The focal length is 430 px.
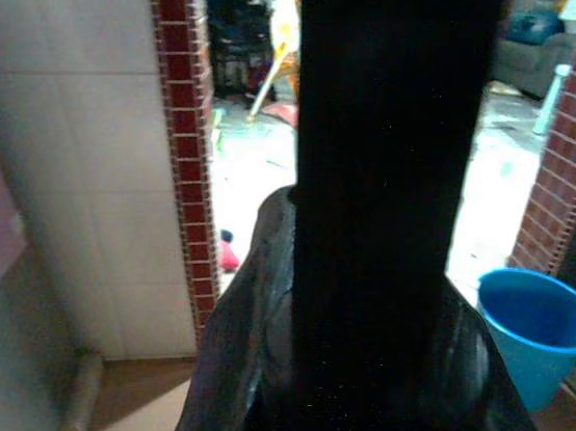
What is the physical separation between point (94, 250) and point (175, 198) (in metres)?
0.222

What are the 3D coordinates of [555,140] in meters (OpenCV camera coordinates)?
(0.673, -0.188, 1.034)

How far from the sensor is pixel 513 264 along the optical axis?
4.013ft

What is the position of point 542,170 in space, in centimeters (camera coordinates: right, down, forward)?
(67.2, -11.8, 109.2)

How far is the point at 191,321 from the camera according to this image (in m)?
1.023

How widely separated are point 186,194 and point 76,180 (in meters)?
0.215

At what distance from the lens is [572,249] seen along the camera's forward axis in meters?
1.026

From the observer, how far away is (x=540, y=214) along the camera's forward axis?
1098mm

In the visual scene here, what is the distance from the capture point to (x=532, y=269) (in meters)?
1.132

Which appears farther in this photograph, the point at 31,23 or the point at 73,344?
the point at 73,344

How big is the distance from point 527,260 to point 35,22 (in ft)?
4.121

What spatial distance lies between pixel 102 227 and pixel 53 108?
0.252 meters

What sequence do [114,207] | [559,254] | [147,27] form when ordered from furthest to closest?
1. [559,254]
2. [114,207]
3. [147,27]

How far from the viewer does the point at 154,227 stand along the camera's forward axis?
0.891 metres

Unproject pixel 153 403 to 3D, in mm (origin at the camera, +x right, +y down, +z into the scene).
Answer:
(-305, 426, 981)

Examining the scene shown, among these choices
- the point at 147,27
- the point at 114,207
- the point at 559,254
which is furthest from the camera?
the point at 559,254

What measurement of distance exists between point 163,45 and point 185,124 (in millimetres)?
140

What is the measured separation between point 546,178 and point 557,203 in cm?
7.6

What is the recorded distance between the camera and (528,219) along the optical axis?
114.9cm

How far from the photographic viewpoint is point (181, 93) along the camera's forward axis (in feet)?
2.478

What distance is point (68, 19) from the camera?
0.703 m

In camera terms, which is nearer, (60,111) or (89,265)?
(60,111)
